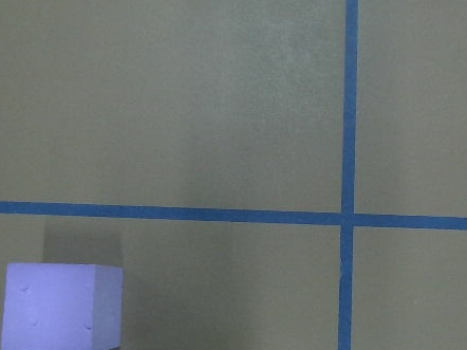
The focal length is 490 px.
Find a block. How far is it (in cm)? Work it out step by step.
Location: (62, 307)
Edge pixels: (4, 307), (120, 311)
Size in the image = sqrt((120 - 4)**2 + (311 - 307)**2) = 116 px
Actual size ~ 7.9 cm
Depth = focal length * actual size / size in the image = 490 * 7.9 / 116 = 33.4 cm
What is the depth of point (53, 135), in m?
0.402
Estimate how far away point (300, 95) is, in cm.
40.1
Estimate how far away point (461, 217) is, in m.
0.385
